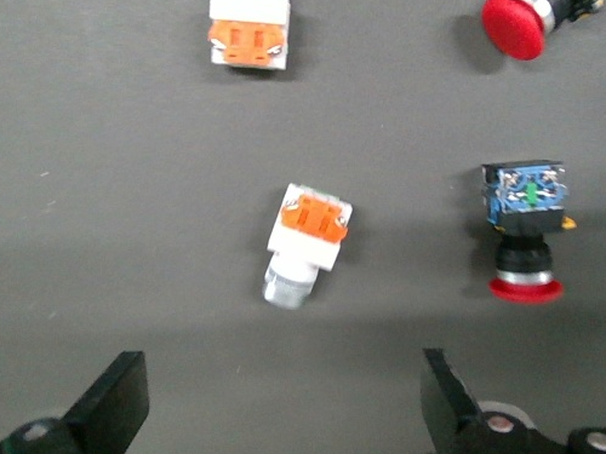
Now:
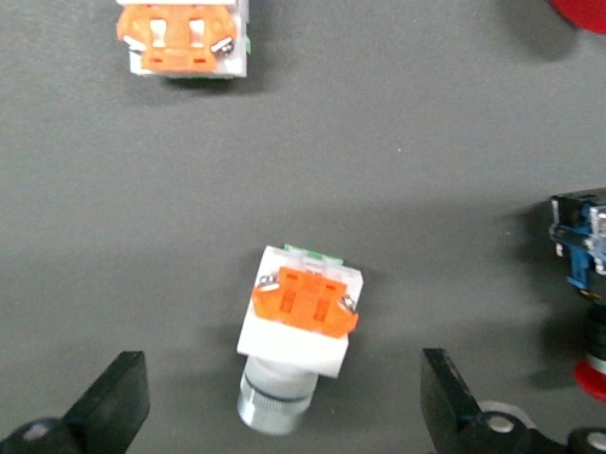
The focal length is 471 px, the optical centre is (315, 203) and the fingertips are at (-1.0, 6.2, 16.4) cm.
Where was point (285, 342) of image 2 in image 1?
[299, 244]
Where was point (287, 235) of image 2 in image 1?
[303, 179]
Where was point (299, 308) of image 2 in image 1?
[310, 222]
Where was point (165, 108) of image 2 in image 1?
[227, 86]
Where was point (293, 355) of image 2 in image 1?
[304, 253]
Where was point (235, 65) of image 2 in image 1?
[280, 62]
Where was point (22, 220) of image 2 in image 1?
[120, 156]
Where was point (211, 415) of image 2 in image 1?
[240, 302]
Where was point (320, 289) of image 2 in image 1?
[324, 211]
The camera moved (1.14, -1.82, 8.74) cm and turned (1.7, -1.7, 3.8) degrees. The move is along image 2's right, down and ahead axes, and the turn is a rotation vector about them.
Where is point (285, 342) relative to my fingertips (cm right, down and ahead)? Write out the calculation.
Same point in image 1: (299, 244)
Lens distortion: small
Without the rotation = (299, 244) rotated by (-1.7, 1.7, -3.8) degrees = (316, 259)
Parallax in y = 259 - 342 = -83 px
Pixels from centre = 259 - 203 = 56 px
Depth = (focal length * move down - pixels from centre * move ahead) / parallax = (471 * (-1.82) - 56 * 8.74) / (-83) = (-857.22 - 489.44) / (-83) = -1346.66 / (-83) = 16.2 cm
Right of the camera = (x - centre x) * depth / focal length = (285 - 315) * 16.2 / 471 = -1.0 cm
Down from the camera = (y - centre y) * depth / focal length = (342 - 203) * 16.2 / 471 = 4.8 cm
From the fingertips = (right, down, depth) - fingertips = (-1.0, 4.8, 16.2) - (-1.0, 6.2, 16.4) = (0.0, -1.4, -0.2) cm
Is that point where the fingertips would close? maybe
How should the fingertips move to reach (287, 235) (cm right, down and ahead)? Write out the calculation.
Same point in image 1: (303, 179)
Lens distortion: small
Without the rotation = (303, 179) rotated by (-1.7, 1.7, -3.8) degrees = (316, 193)
Parallax in y = 193 - 235 = -42 px
Pixels from centre = 193 - 203 = -10 px
Depth = (focal length * move down - pixels from centre * move ahead) / parallax = (471 * (-1.82) - (-10) * 8.74) / (-42) = (-857.22 - (-87.4)) / (-42) = -769.82 / (-42) = 18.3 cm
Right of the camera = (x - centre x) * depth / focal length = (287 - 315) * 18.3 / 471 = -1.1 cm
Down from the camera = (y - centre y) * depth / focal length = (235 - 203) * 18.3 / 471 = 1.2 cm
From the fingertips = (right, down, depth) - fingertips = (-1.1, 1.2, 18.3) - (-1.0, 6.2, 16.4) = (-0.1, -5.0, 1.9) cm
Is that point where the fingertips would close? no
